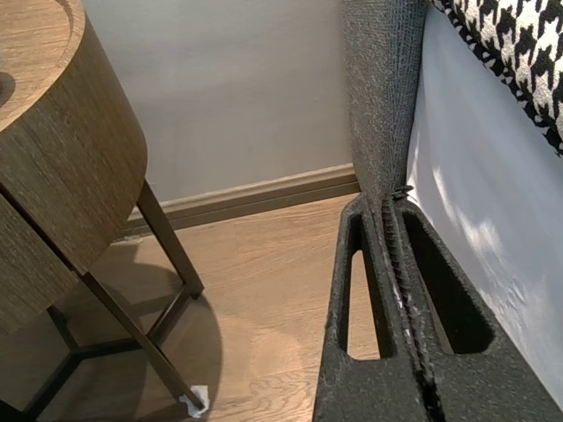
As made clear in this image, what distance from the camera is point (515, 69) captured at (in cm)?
20.7

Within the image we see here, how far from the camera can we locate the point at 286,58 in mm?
705

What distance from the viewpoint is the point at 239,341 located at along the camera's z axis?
2.919 ft

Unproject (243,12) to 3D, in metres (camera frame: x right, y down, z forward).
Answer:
(-0.052, -0.274, 0.647)

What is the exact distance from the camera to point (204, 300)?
0.965 meters

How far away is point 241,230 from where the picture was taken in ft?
3.490

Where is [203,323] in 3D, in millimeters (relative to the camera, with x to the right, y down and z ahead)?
(-151, 219, 929)

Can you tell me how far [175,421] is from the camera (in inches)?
31.88

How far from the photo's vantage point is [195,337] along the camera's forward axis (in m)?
0.912

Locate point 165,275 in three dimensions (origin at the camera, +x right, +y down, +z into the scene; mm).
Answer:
(-251, 140, 1039)

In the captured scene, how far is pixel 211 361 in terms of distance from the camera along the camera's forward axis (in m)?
0.872

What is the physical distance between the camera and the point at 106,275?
105.2 centimetres
